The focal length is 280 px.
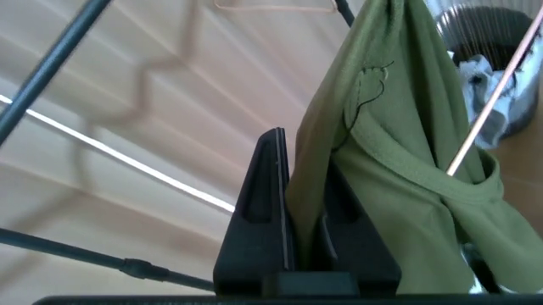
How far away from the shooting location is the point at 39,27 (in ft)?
1.52

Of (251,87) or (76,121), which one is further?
(251,87)

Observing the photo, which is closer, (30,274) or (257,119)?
(30,274)

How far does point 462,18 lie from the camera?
984 millimetres

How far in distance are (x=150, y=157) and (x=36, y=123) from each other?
20.0cm

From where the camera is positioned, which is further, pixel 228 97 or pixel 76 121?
pixel 228 97

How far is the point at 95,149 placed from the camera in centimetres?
53.3

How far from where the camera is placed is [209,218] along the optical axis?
76.6 cm

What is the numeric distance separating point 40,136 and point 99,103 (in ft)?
0.38

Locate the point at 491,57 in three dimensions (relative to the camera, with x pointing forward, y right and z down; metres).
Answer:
(1.023, 0.838, -0.356)

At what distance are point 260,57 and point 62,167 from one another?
51.3cm

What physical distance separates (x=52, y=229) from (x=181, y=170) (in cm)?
27.6

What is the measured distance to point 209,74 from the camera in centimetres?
66.4

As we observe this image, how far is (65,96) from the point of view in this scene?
507 mm

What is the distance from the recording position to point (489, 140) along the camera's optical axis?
2.321 feet

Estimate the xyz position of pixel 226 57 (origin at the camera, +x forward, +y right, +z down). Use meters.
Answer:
(0.674, -0.103, -0.232)

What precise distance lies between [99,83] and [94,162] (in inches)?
6.20

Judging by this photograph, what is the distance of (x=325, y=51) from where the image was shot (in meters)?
0.85

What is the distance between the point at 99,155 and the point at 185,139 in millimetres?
196

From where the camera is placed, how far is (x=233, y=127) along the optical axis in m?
0.75

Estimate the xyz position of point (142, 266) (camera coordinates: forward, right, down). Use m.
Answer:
(0.515, -0.235, 0.215)
